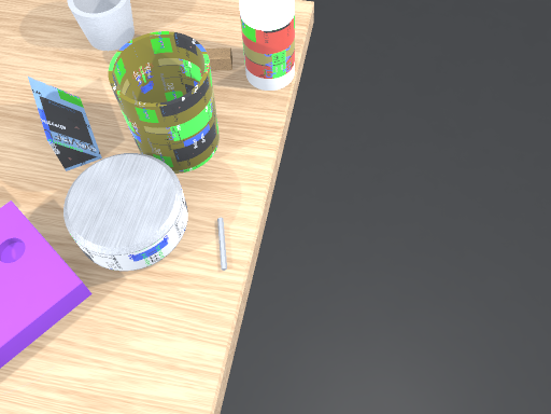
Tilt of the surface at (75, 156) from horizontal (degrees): 90
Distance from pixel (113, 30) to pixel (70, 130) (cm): 11.0
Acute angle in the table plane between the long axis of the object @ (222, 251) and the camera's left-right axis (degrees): 83
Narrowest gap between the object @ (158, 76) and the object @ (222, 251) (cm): 5.1
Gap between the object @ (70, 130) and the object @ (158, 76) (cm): 3.1
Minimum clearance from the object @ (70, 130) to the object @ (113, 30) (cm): 5.7
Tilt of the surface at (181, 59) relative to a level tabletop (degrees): 89
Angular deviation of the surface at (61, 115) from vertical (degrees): 36
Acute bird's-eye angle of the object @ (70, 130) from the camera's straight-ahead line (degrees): 22
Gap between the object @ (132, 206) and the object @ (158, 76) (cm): 0.6
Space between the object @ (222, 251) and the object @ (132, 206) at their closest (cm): 2.2
